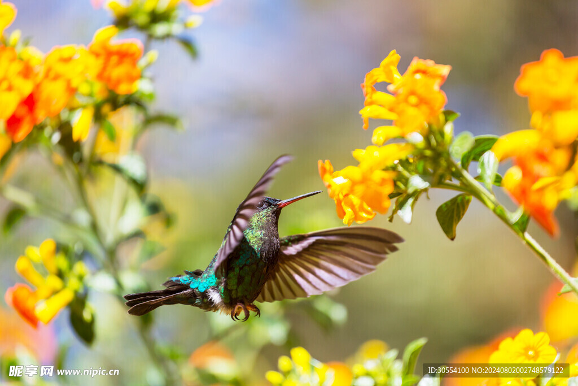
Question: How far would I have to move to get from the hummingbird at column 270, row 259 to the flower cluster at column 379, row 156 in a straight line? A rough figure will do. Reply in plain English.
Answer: Best guess: 5 centimetres.

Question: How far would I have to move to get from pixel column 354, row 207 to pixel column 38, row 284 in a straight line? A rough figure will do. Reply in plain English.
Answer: Best guess: 16 centimetres.

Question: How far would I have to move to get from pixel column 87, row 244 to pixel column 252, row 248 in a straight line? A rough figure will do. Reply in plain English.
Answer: Best guess: 13 centimetres.

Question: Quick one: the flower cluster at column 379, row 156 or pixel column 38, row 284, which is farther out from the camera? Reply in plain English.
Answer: It would be pixel column 38, row 284.

